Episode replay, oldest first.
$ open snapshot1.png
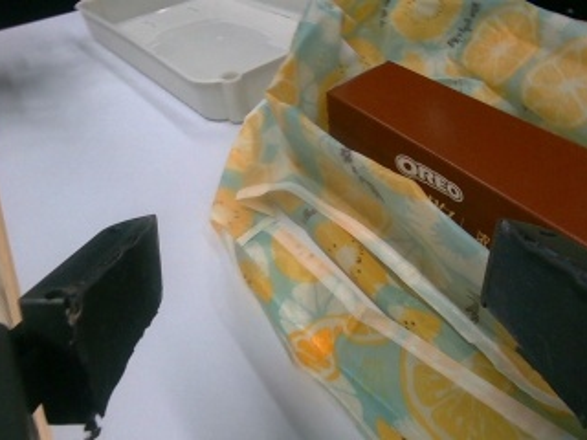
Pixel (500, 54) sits 24.7 centimeters from the camera.
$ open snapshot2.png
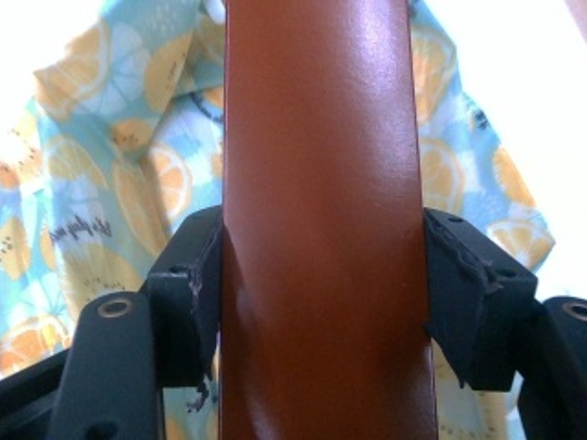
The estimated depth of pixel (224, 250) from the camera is 8.5 centimeters.
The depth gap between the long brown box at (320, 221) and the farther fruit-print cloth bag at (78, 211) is 5.4 centimeters.
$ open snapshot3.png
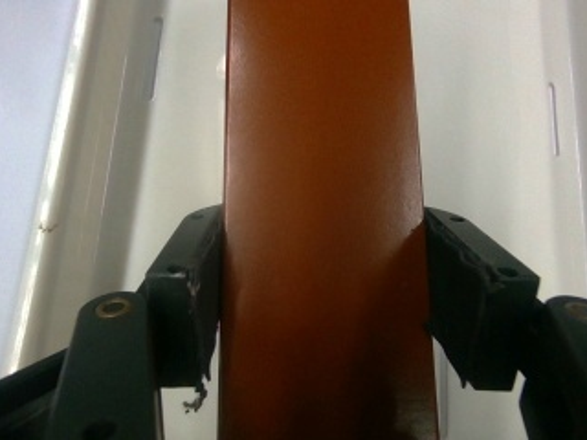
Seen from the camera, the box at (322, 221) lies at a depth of 8.4 centimeters.
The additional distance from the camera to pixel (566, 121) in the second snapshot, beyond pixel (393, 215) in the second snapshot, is 19.8 centimeters.
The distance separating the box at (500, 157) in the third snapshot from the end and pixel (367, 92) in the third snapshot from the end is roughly 8.1 centimeters.
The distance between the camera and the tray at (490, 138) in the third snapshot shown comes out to 17.3 centimeters.
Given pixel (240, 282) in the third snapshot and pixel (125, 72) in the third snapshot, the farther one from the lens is pixel (125, 72) in the third snapshot.
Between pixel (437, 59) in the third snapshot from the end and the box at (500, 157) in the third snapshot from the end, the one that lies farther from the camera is pixel (437, 59) in the third snapshot from the end.
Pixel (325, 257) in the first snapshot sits 19.6 centimeters from the camera.
